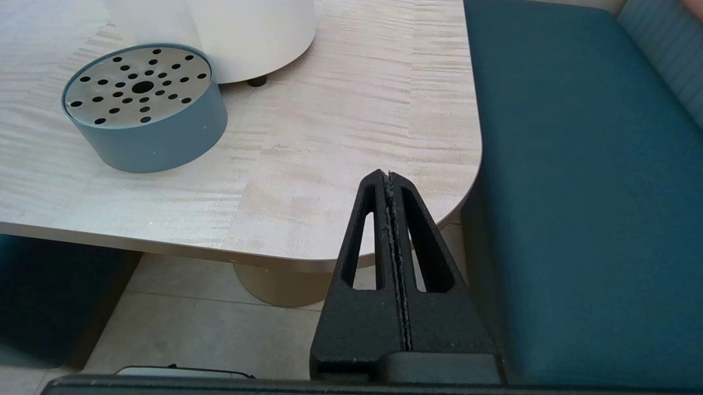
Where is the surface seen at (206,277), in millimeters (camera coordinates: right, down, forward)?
(-391, 212, 934)

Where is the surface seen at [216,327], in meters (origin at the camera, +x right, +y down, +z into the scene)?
(-0.334, 0.316, 0.854)

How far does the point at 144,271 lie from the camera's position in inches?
37.35

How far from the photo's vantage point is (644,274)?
22.69 inches

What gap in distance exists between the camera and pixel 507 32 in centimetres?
103.5

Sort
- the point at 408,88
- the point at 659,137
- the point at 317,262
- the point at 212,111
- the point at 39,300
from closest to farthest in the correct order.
the point at 317,262 → the point at 212,111 → the point at 408,88 → the point at 39,300 → the point at 659,137

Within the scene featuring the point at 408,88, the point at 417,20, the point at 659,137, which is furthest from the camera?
the point at 659,137

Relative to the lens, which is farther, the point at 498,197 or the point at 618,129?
the point at 618,129

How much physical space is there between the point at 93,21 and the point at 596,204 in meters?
0.86

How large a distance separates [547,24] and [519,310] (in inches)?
36.08

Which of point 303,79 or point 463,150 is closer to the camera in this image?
point 463,150

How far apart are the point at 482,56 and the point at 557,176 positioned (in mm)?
436

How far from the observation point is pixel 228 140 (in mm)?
322

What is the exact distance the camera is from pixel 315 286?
0.93 metres

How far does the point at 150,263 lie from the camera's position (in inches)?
38.04

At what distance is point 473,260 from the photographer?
77.3 cm

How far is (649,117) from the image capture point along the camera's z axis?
80.2 cm

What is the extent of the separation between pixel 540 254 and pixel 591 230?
11.6 cm

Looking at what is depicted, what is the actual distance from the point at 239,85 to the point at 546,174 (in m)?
0.61

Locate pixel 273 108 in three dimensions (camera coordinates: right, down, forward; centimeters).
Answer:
(-8.0, -8.9, 35.2)

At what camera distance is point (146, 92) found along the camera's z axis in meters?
0.29

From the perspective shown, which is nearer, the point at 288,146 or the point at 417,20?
the point at 288,146

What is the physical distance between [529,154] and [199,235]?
27.35 inches
